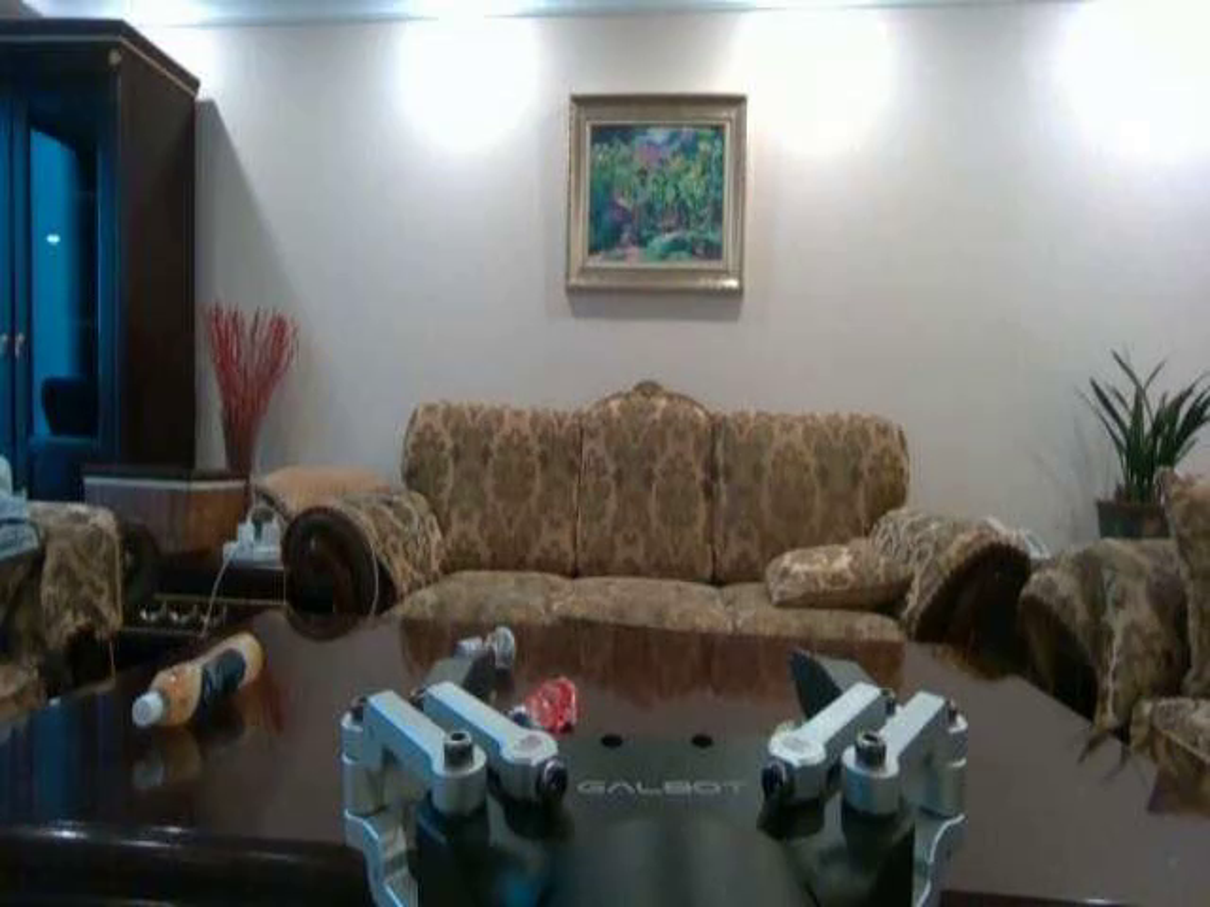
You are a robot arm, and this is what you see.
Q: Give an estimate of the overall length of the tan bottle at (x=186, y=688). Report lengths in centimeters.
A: around 20.6 centimetres
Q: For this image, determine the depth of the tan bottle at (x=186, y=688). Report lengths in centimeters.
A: around 87.3 centimetres
